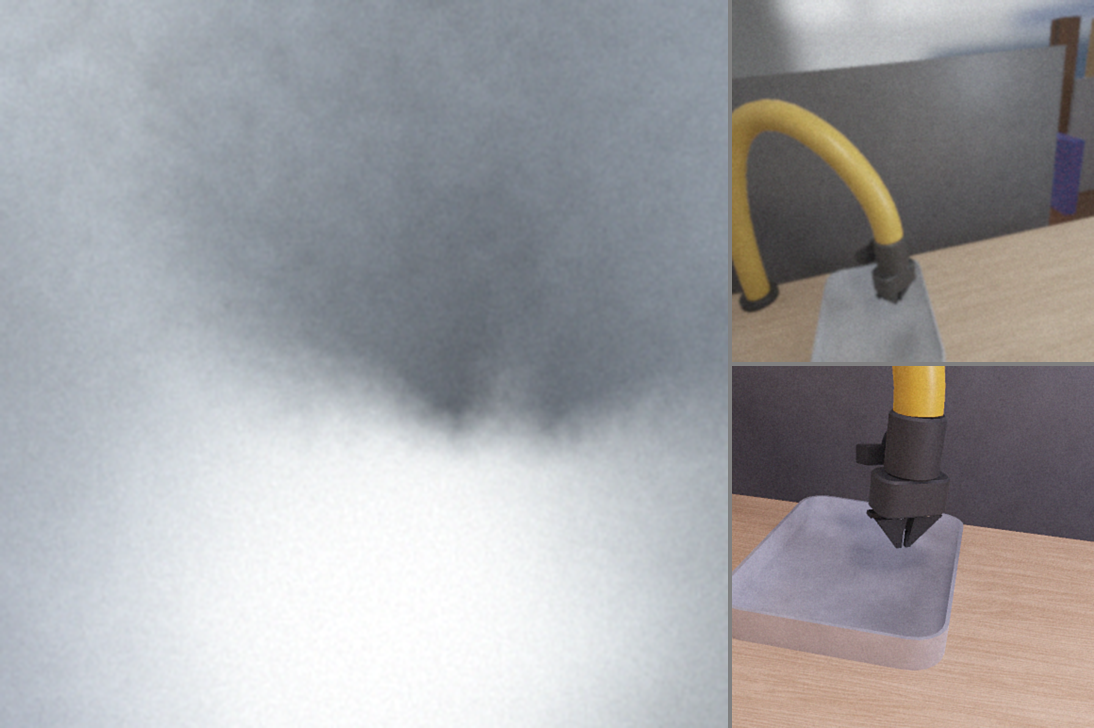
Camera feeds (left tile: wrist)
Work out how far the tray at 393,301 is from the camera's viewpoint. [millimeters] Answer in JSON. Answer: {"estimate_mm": 131}
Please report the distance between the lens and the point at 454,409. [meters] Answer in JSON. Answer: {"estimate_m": 0.134}
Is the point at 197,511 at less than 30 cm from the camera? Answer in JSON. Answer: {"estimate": true}
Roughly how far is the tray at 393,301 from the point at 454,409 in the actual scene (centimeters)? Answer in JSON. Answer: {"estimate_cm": 1.6}
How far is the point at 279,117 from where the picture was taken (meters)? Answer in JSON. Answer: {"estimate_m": 0.127}
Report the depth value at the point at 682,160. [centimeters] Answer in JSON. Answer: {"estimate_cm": 12.2}
